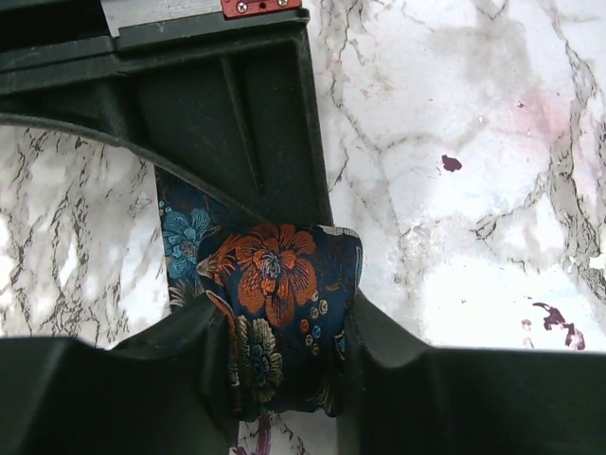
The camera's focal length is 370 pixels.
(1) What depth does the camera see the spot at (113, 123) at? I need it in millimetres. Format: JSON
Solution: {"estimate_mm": 110}
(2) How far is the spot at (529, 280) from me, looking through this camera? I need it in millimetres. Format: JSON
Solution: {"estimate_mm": 159}
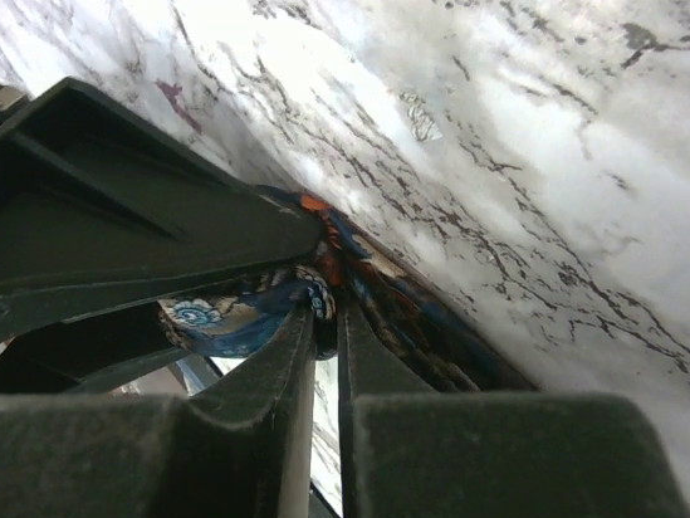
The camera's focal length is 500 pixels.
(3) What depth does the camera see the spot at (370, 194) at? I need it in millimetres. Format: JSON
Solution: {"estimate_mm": 124}
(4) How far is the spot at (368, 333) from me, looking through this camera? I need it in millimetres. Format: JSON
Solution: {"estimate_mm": 112}
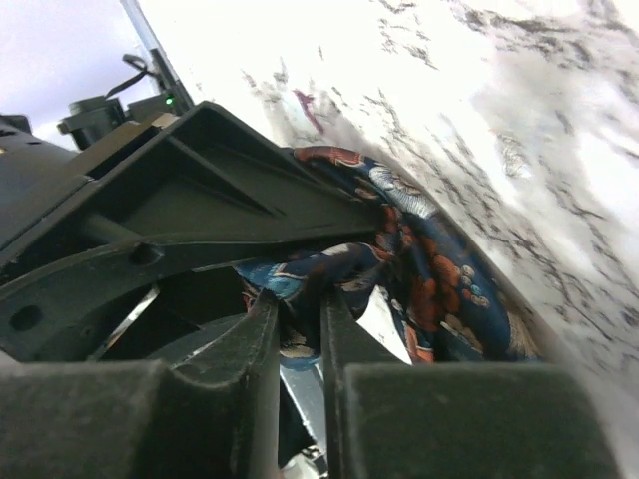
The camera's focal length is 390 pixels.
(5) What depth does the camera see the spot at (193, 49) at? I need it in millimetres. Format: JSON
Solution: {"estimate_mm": 337}
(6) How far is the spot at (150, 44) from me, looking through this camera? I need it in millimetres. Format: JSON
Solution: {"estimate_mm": 564}
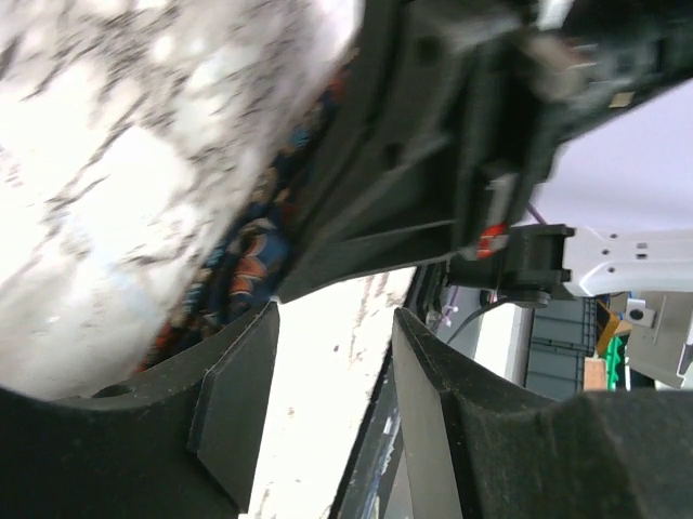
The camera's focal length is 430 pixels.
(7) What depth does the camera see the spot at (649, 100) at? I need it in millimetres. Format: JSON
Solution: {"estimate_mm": 158}
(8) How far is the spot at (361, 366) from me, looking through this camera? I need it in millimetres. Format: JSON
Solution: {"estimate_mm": 318}
